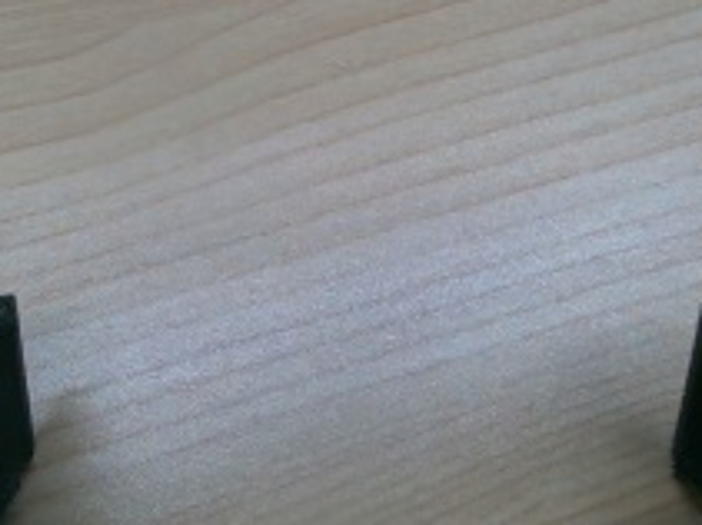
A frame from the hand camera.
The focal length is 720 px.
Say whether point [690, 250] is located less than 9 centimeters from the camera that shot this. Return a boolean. false
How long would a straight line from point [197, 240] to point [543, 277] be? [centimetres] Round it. 5 centimeters
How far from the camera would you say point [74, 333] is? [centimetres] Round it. 10 centimeters
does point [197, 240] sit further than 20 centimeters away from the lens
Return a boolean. false
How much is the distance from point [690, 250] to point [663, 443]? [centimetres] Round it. 3 centimeters
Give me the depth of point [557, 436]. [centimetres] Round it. 10 centimeters
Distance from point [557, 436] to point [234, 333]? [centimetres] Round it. 5 centimeters
